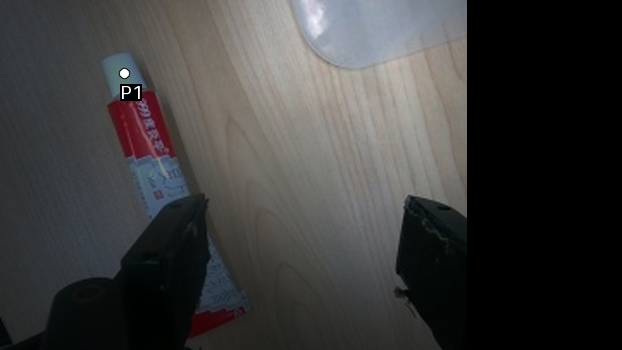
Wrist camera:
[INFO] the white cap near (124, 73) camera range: 16 cm
